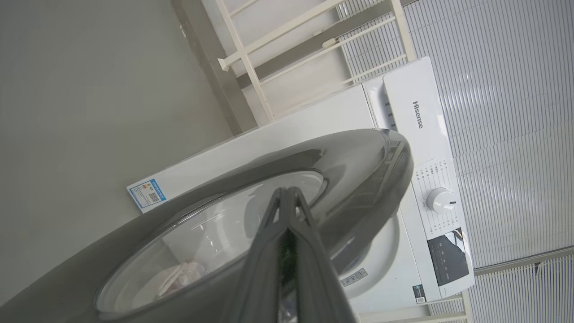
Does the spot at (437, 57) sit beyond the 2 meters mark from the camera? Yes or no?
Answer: No
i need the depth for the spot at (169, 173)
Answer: 0.537 meters
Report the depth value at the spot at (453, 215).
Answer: 0.514 meters
